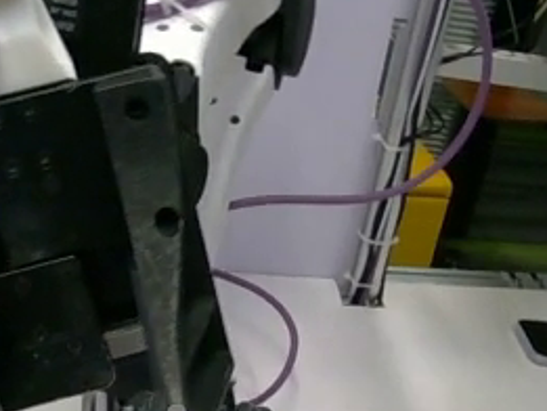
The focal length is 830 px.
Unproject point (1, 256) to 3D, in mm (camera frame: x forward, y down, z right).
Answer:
(253, 16, -85)

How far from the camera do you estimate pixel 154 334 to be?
22.6cm

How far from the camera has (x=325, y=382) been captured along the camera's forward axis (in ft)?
2.585

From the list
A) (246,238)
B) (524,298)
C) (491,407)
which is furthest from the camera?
(524,298)

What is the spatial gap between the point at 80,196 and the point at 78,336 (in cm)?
4.7

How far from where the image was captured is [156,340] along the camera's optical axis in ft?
0.737

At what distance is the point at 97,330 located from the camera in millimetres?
265

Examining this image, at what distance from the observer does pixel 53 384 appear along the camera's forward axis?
0.266 meters

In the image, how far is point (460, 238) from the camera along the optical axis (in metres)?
3.024

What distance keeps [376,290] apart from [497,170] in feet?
9.638

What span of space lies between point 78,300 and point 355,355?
606 mm

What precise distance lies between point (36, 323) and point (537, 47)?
2.470ft

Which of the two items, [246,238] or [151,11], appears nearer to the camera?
[151,11]

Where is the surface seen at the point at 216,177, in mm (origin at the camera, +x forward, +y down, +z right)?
(582, -18, -40)

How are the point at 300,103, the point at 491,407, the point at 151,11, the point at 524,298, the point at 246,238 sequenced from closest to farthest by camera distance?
the point at 151,11 → the point at 491,407 → the point at 300,103 → the point at 246,238 → the point at 524,298

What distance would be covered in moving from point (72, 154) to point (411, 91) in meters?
0.627

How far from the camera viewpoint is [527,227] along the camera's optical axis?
3218mm

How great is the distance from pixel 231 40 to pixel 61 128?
0.268 metres

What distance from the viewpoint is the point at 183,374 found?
0.749 ft

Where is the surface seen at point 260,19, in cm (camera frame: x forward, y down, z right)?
(54.9, -11.7, -0.9)

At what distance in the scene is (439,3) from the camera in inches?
31.20

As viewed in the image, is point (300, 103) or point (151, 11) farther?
point (300, 103)

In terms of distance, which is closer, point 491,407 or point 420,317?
point 491,407
